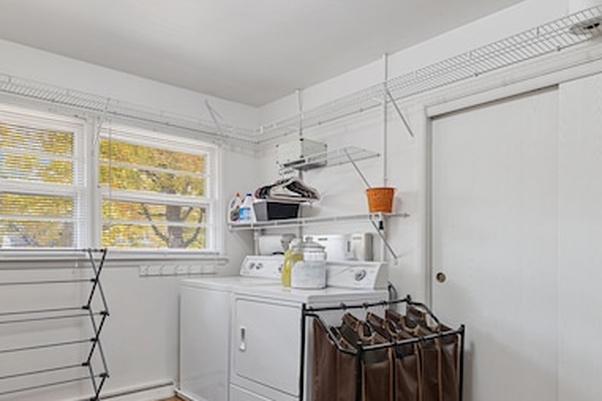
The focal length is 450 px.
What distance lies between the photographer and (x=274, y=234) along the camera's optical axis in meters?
3.61

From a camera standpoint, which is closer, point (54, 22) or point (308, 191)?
point (54, 22)

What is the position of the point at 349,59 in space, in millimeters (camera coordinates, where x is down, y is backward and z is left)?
(-898, -3054, -306)

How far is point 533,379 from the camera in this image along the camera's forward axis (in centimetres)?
223

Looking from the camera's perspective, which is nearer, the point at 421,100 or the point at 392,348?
the point at 392,348

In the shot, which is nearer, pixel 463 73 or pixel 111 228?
pixel 463 73

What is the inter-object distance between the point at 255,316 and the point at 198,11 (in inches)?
65.4

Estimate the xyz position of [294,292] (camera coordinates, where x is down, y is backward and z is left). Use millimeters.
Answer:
(505, -2394, 39)

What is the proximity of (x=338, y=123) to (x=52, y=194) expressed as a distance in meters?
1.98

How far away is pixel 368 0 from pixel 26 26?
188 centimetres

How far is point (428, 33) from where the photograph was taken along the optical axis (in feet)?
9.00

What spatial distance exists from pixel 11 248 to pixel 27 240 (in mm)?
110

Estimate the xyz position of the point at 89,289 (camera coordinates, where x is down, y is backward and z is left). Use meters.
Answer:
(0.60, -2.87, 1.41)

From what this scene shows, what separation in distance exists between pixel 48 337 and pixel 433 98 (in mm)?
2762

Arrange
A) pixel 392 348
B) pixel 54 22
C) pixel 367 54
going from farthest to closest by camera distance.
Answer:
pixel 367 54 > pixel 54 22 > pixel 392 348

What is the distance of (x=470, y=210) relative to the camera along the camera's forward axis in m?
2.57

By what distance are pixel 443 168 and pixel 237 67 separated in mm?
1512

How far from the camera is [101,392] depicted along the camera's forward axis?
2.84m

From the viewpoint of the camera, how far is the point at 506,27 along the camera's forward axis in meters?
2.49

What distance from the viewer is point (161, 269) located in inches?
127

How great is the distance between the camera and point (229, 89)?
356cm

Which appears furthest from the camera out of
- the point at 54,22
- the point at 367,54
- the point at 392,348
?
the point at 367,54

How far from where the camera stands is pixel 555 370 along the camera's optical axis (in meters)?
2.17
